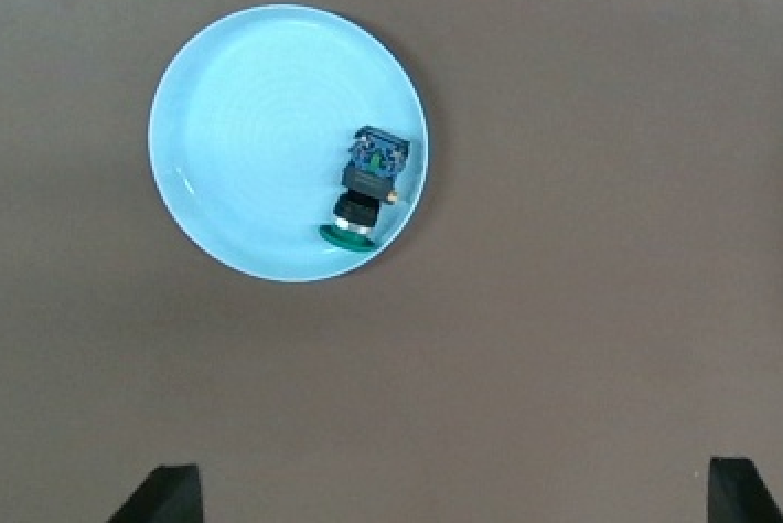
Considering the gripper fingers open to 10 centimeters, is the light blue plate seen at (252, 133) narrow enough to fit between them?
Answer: no
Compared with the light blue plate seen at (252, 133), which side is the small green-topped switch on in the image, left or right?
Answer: right
